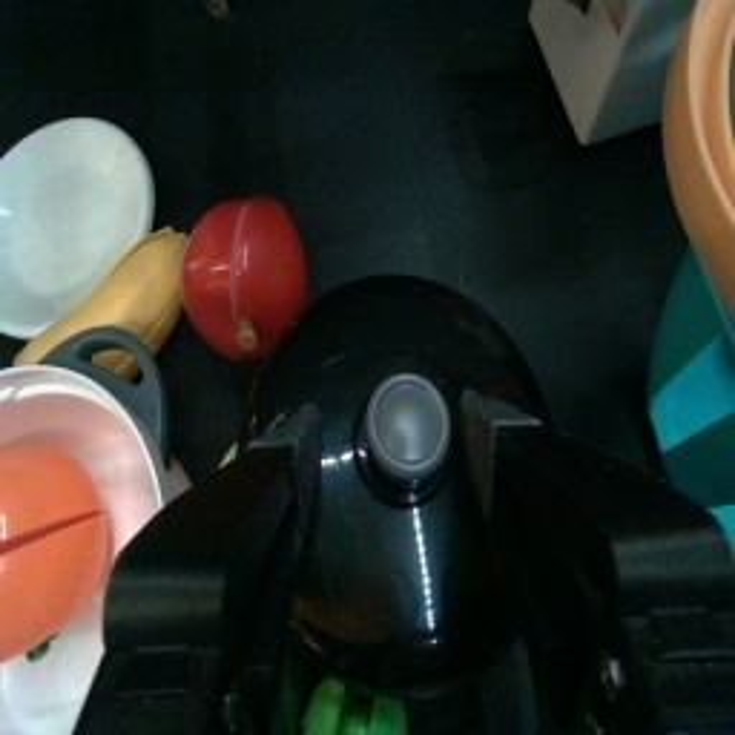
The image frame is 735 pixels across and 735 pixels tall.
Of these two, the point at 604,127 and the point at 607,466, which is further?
the point at 604,127

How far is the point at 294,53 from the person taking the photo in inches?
10.50

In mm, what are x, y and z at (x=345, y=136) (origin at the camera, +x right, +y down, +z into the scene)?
(-13, -94, 246)

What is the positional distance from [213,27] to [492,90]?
0.172 metres

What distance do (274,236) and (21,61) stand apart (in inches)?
8.95

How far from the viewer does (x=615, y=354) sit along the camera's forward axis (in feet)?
0.661

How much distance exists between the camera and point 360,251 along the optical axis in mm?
224

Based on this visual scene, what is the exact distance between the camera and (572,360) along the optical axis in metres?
0.202

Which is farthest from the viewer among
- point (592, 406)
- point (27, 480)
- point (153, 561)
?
point (592, 406)

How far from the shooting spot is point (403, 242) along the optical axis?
224 mm

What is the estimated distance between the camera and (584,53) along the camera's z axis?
20.8cm

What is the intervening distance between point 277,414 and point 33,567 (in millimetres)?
95

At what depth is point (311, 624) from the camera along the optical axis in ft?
0.406

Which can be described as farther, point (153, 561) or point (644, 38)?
point (644, 38)

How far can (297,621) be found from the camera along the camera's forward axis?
0.408ft

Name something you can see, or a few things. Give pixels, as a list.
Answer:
- black lid (400, 564)
- small grey knob (400, 426)

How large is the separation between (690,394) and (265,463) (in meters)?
0.136

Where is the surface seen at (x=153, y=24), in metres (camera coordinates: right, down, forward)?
(-0.136, -0.161, 0.281)
